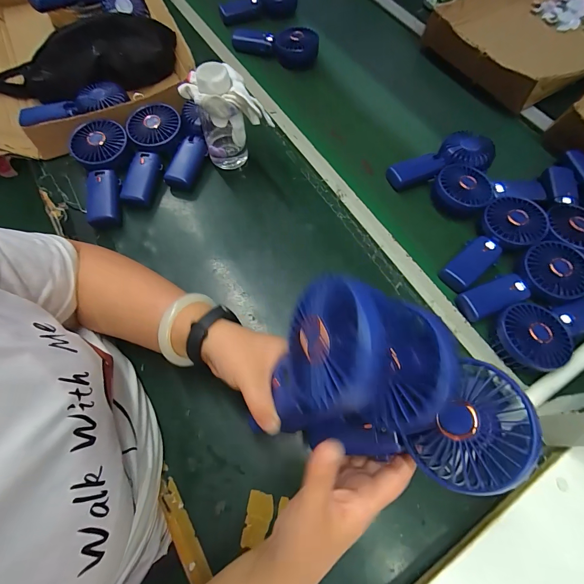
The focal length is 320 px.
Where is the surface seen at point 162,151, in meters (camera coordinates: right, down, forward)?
(-0.209, -0.226, 0.510)

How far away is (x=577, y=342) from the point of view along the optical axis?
1.351ft

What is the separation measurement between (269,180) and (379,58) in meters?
0.497

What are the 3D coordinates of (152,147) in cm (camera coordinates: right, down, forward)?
(-22.1, -23.0, 50.4)

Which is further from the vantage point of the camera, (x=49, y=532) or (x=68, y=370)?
(x=68, y=370)

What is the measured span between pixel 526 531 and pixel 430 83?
828 mm

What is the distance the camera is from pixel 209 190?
1.698 ft

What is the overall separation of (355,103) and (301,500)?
656 mm

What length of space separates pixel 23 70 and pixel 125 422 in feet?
2.136

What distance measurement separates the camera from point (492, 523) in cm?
32.5

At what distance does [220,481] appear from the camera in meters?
0.359

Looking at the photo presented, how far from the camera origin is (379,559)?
330 mm

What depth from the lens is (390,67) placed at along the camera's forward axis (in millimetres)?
739

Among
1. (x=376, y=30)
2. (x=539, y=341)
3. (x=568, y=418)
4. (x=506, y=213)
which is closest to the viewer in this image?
(x=568, y=418)

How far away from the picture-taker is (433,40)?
0.674 meters

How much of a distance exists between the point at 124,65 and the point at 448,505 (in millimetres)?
805

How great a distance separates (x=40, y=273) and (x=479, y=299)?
0.507m

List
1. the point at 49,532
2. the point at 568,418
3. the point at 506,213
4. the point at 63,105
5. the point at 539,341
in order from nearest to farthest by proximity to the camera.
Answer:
1. the point at 49,532
2. the point at 568,418
3. the point at 539,341
4. the point at 506,213
5. the point at 63,105

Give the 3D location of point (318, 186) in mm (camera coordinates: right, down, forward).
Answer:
(44, -174, 525)

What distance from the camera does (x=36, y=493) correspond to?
19.1cm

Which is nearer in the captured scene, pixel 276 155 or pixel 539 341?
pixel 539 341

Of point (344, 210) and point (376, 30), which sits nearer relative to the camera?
point (344, 210)

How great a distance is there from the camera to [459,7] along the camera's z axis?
0.715 metres
